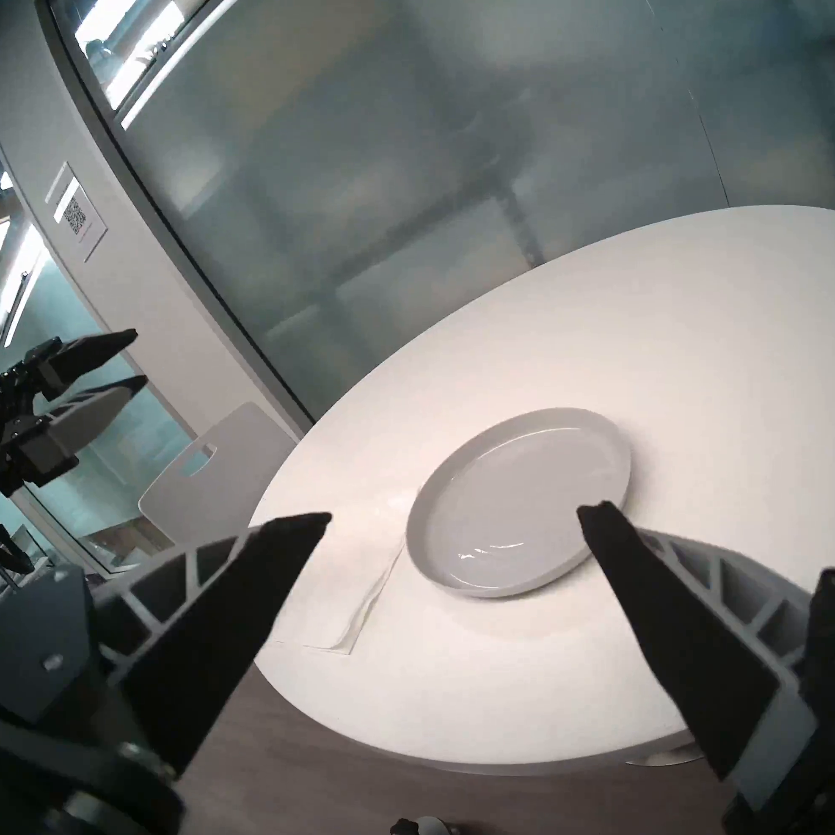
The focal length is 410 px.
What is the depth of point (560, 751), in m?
0.17
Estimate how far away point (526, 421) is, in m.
0.38
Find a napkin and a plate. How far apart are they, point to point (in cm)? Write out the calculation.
Napkin: pixel (341, 586), depth ≈ 34.5 cm
Plate: pixel (518, 505), depth ≈ 31.7 cm
Offset across the image ≈ 16.7 cm
Depth offset = 34.5 − 31.7 = 2.8 cm
Distance = √(offset across the image² + depth offset²) = √(16.7² + 2.8²) = 16.9 cm
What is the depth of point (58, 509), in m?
2.81
